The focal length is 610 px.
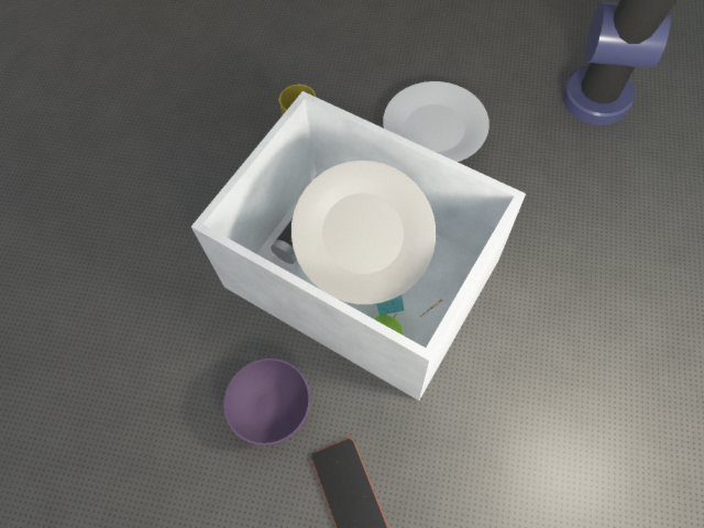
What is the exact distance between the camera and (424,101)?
126.0 cm

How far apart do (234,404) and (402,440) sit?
0.27m

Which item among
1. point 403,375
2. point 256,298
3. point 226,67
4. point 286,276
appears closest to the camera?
point 286,276

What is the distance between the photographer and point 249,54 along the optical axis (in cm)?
134.6

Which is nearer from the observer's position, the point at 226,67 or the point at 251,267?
the point at 251,267

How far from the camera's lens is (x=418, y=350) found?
2.634 ft

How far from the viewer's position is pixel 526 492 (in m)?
0.93

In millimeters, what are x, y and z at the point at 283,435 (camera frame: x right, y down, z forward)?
(-109, 270, 958)

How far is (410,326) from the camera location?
1.05 meters

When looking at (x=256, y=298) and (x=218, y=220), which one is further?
(x=256, y=298)

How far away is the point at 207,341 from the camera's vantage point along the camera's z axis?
1052 millimetres

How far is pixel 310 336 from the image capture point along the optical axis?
1.04 meters

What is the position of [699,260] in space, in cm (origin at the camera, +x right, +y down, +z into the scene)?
(62.2, -0.7, 108.7)

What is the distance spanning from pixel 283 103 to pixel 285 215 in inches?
8.51

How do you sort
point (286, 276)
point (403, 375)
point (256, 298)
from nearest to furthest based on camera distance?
point (286, 276) → point (403, 375) → point (256, 298)

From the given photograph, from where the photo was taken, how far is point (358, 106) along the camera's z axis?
127.0cm

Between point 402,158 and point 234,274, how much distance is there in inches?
13.00

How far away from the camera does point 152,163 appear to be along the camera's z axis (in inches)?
48.19

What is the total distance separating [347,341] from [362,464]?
0.19 meters

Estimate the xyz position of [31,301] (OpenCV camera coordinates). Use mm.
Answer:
(-580, 69, 1097)

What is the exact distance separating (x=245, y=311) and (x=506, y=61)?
777 millimetres

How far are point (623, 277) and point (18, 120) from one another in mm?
1252
